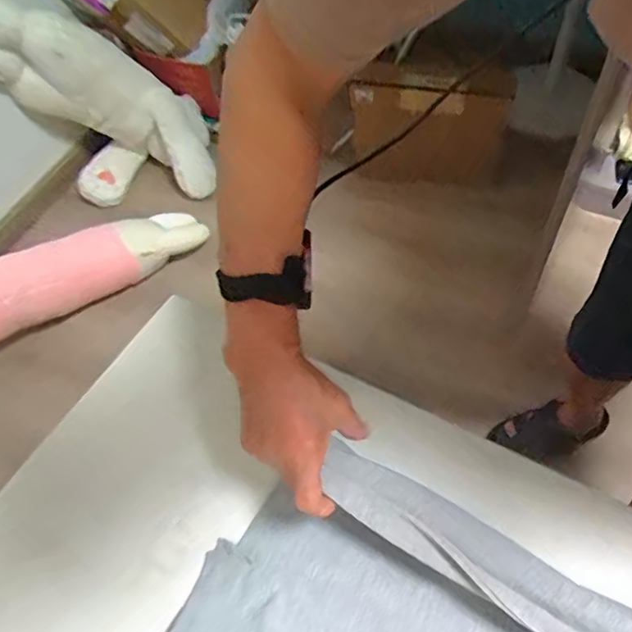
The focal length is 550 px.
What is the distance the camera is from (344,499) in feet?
1.515

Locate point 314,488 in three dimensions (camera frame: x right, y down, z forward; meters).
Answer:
(0.000, 0.141, 0.434)

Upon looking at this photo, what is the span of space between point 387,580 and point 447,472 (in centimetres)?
12.1

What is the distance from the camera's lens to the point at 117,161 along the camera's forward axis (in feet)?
5.015

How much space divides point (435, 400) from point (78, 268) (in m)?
0.816

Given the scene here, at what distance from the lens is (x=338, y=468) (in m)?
0.469

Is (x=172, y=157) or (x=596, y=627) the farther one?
(x=172, y=157)

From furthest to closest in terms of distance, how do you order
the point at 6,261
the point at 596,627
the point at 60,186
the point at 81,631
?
the point at 60,186 > the point at 6,261 > the point at 81,631 > the point at 596,627

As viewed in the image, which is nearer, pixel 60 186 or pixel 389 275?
pixel 389 275

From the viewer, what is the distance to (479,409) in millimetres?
1119

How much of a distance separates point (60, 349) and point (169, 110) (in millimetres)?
670

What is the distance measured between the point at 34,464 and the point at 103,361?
2.473 feet

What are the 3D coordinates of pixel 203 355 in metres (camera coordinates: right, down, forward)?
(-0.137, 0.054, 0.702)

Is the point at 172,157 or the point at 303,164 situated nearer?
the point at 303,164

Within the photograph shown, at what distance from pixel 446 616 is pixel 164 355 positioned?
0.438 m

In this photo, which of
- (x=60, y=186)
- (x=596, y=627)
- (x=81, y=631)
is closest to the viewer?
(x=596, y=627)

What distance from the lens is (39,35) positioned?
1.280 metres

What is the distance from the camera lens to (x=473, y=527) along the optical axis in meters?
0.451

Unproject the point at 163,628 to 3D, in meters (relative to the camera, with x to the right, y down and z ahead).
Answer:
(-0.141, 0.292, 0.496)

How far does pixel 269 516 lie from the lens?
53.8 cm

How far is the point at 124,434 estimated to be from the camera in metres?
0.647

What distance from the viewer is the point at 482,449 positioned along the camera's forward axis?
54.5 centimetres

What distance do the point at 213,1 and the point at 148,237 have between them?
637 millimetres
